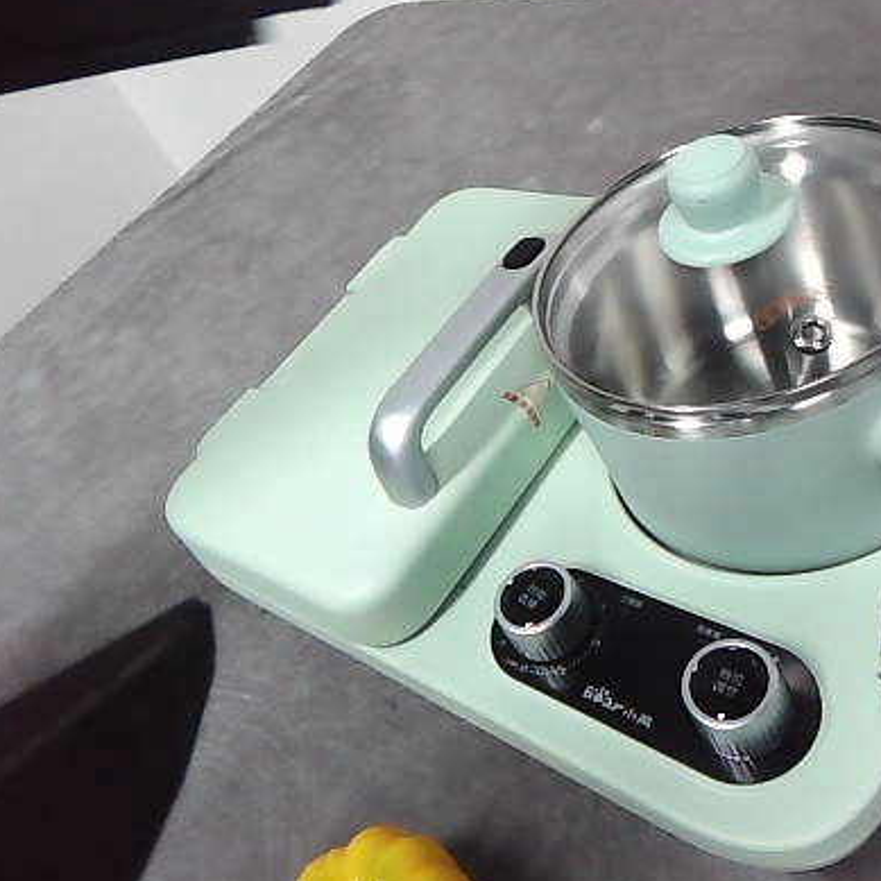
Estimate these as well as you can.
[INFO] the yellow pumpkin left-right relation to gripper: Left.
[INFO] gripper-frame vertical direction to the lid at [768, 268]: Down.
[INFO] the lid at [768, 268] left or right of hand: Right.
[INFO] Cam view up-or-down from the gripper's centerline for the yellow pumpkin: Down.
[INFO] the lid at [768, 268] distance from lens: 369 millimetres.
